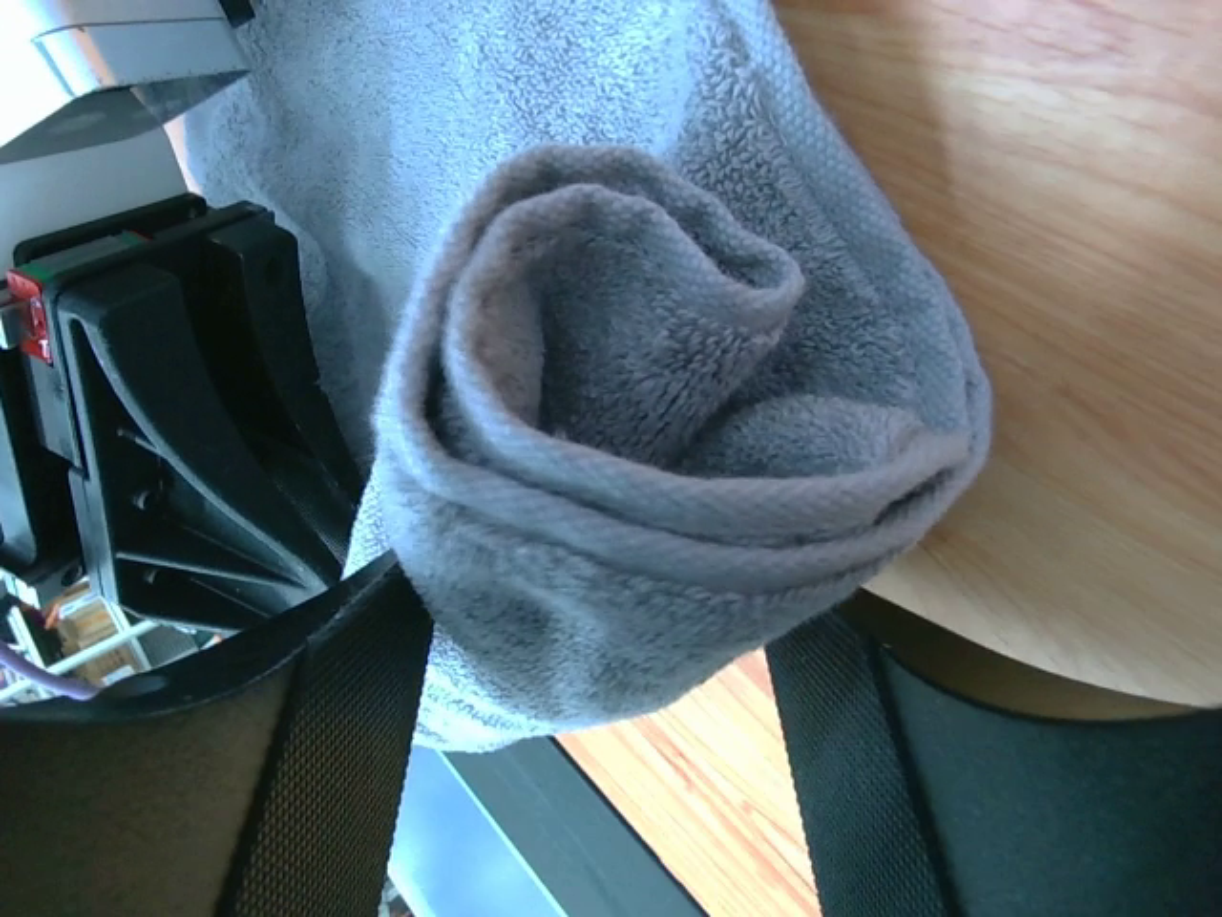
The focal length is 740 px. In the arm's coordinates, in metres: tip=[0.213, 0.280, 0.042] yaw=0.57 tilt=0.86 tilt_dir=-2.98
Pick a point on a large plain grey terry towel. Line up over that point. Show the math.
Large plain grey terry towel: pixel (669, 354)
Where the gripper would land: (697, 496)
Error right in the image ≈ 0.018 m (measured parallel to the ground, though from here the point appears left of the landing spot)
Error up in the image ≈ 0.050 m
Image right, in the arm's axes = (cos(yaw), sin(yaw)) = (cos(0.57), sin(0.57)) = (0.842, 0.540)
Image up, in the arm's axes = (-sin(yaw), cos(yaw)) = (-0.540, 0.842)
Move = error right × image right + error up × image up = 0.018 × (0.842, 0.540) + 0.050 × (-0.540, 0.842) = (-0.012, 0.052) m
Goal = tip + move = (0.213, 0.280) + (-0.012, 0.052) = (0.201, 0.332) m
Distance to move = √((-0.012)² + 0.052²) = 0.053 m
Lined up to begin with (within 0.02 m)? 0.053 ≥ 0.02, so no
